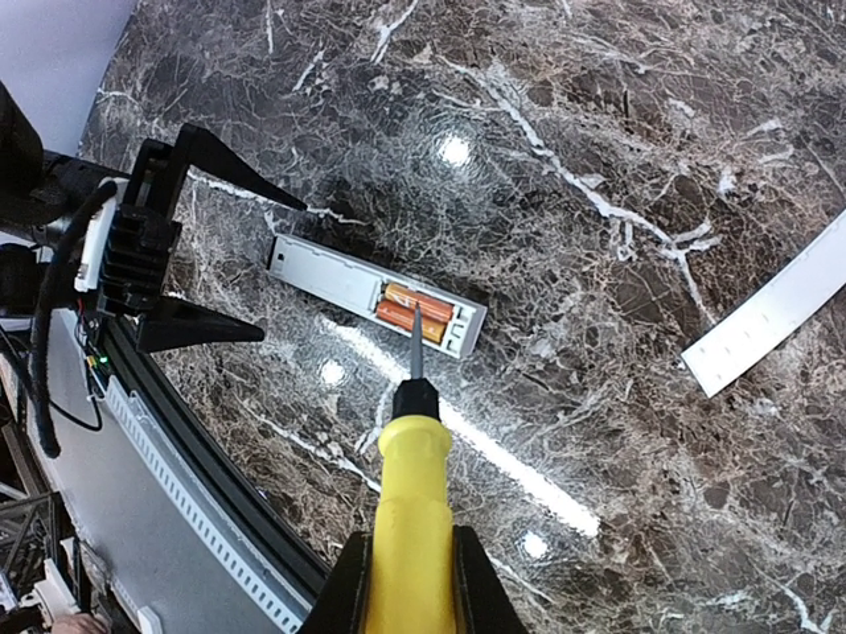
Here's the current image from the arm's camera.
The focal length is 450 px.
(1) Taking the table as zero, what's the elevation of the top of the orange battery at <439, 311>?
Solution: It reaches 2 cm.
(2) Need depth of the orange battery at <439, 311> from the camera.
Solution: I'd estimate 25 cm.
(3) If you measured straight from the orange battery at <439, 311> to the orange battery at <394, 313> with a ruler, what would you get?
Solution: ~3 cm
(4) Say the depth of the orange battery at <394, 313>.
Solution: That's 26 cm.
